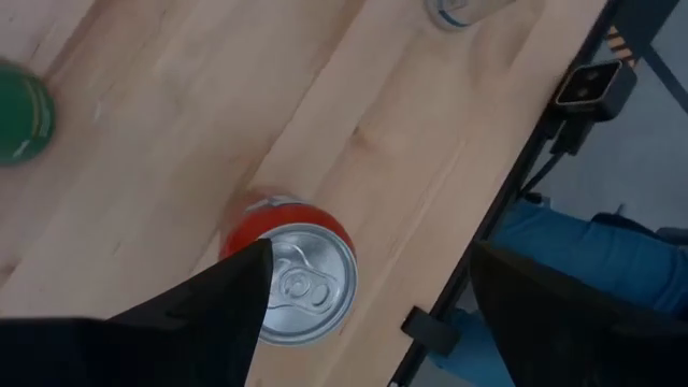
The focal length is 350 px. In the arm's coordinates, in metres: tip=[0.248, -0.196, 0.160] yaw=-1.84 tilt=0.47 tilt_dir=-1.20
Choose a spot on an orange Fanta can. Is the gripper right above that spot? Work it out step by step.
Orange Fanta can: pixel (296, 273)
Going straight down, the gripper lands at: (330, 234)
Gap right in the picture ≈ -0.015 m
Gap up in the picture ≈ -0.016 m
Picture right, in the arm's axes = (cos(yaw), sin(yaw)) = (cos(-1.84), sin(-1.84)) = (-0.266, -0.964)
Picture up, in the arm's axes = (-sin(yaw), cos(yaw)) = (0.964, -0.266)
Move = gap right × picture right + gap up × picture up = -0.015 × (-0.266, -0.964) + (-0.016) × (0.964, -0.266) = (-0.011, 0.019) m
New position = tip + move = (0.248, -0.196) + (-0.011, 0.019) = (0.237, -0.177) m
Distance to move = √((-0.011)² + 0.019²) = 0.022 m
Lined up (within 0.02 m)? 0.022 ≥ 0.02, so no
